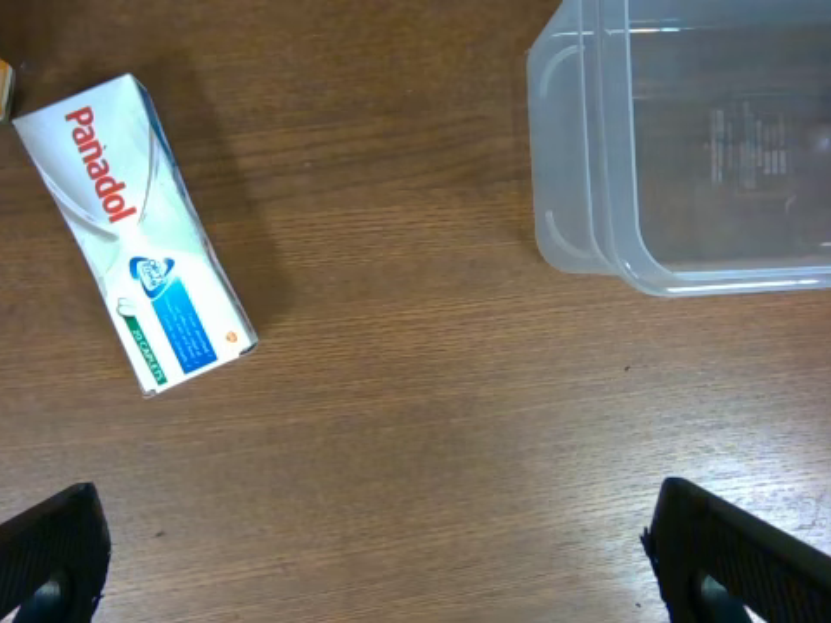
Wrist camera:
The gripper's remaining advance to be level with the container near column 734, row 115 is 221 millimeters.
The lateral shift required before the jaws line up with the container near column 734, row 115 is 173 millimeters to the right.
In the wrist camera image, the vertical offset of the container near column 734, row 115 from the gripper's pointing line is 39 millimeters up.
